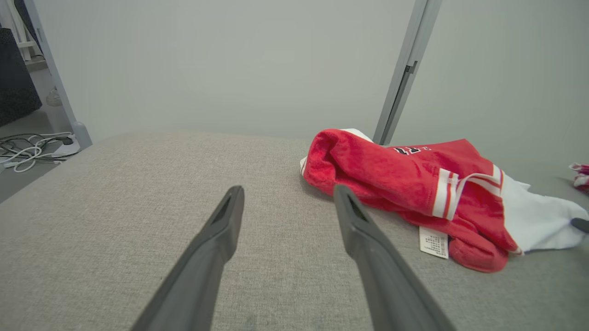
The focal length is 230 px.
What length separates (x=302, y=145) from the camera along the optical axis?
416 millimetres

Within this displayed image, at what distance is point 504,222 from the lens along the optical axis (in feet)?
0.768

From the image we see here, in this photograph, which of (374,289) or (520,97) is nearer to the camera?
(374,289)

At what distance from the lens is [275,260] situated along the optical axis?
0.656ft

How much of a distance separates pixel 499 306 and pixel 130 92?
88.8 centimetres

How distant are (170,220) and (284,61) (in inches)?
21.40

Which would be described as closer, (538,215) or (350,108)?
(538,215)

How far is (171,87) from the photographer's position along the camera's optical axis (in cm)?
65.2

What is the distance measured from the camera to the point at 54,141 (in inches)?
40.57

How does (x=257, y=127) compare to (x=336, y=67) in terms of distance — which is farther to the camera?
(x=257, y=127)

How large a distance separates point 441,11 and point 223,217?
767 millimetres

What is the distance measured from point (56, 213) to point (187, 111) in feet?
1.740

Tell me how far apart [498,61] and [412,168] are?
2.235 ft

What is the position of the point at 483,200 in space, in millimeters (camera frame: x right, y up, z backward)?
(201, -25, -234)

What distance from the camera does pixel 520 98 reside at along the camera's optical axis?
675 millimetres

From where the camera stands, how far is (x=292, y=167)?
33.1cm

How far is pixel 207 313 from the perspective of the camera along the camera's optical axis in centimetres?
6.3

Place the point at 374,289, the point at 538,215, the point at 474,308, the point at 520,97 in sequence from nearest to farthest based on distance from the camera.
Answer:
the point at 374,289
the point at 474,308
the point at 538,215
the point at 520,97

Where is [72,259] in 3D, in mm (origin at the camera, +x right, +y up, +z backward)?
(-189, -70, -186)

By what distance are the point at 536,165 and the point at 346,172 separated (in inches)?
19.36

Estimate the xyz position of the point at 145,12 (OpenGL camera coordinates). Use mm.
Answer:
(-374, 415, -548)

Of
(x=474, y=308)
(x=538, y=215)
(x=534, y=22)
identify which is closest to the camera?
(x=474, y=308)

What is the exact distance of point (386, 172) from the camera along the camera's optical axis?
0.236 m
